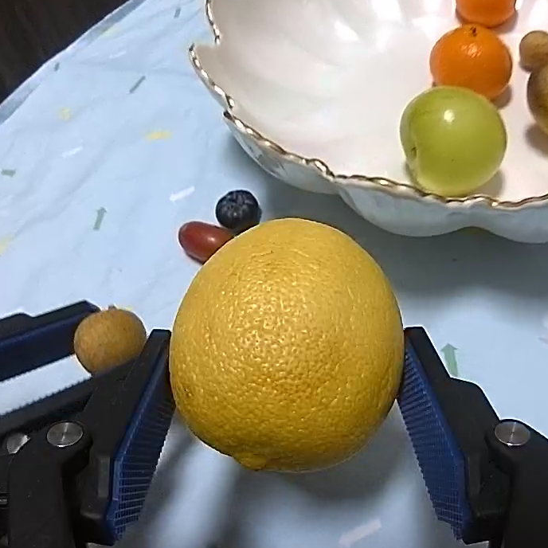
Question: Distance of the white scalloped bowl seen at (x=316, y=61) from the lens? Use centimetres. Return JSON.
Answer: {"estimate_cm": 30.2}

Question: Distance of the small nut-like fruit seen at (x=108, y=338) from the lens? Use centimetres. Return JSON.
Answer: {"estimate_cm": 13.2}

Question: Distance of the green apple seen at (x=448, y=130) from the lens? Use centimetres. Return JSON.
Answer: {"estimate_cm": 19.0}

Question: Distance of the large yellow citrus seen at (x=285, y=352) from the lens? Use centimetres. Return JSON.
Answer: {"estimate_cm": 8.8}

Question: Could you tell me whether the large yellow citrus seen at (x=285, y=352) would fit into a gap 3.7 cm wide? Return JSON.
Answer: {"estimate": false}

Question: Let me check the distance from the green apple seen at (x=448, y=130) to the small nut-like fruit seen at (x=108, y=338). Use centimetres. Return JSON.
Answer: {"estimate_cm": 14.8}

